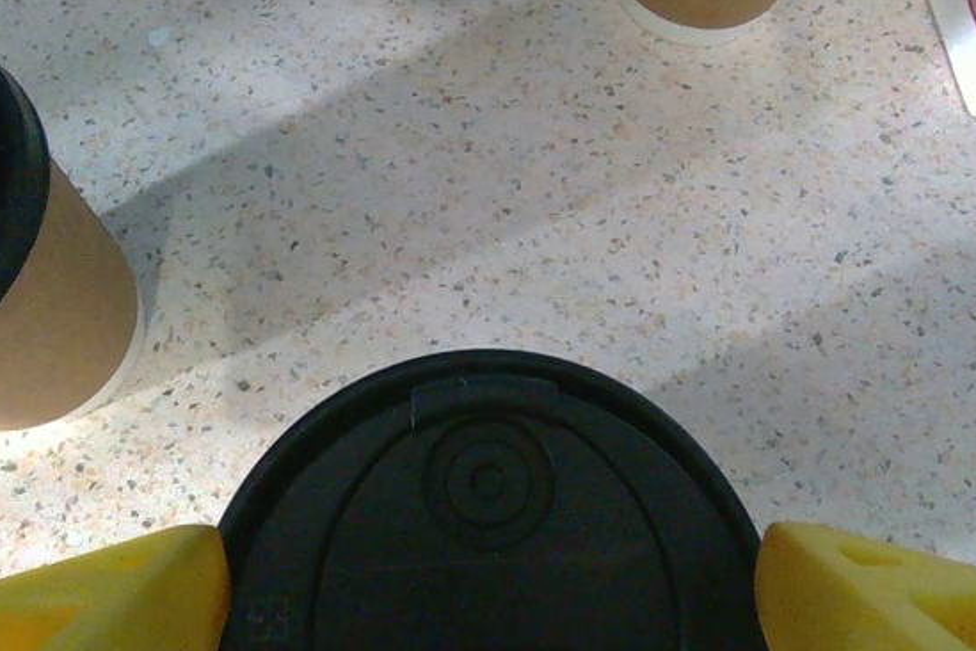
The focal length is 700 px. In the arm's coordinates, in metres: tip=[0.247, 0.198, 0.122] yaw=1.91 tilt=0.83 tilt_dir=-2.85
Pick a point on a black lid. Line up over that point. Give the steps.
Black lid: at (488, 536)
Going straight down, the gripper lands at: (491, 561)
Offset right in the image ≈ -0.001 m
Offset up in the image ≈ 0.003 m
Image right, in the arm's axes = (cos(yaw), sin(yaw)) = (cos(1.91), sin(1.91)) = (-0.333, 0.943)
Image up, in the arm's axes = (-sin(yaw), cos(yaw)) = (-0.943, -0.333)
Move = offset right × image right + offset up × image up = -0.001 × (-0.333, 0.943) + 0.003 × (-0.943, -0.333) = (-0.002, -0.002) m
New position = tip + move = (0.247, 0.198) + (-0.002, -0.002) = (0.245, 0.196) m
Length of the move = √((-0.002)² + (-0.002)²) = 0.003 m
Lined up before moving (within 0.02 m)? 0.003 < 0.02, so yes
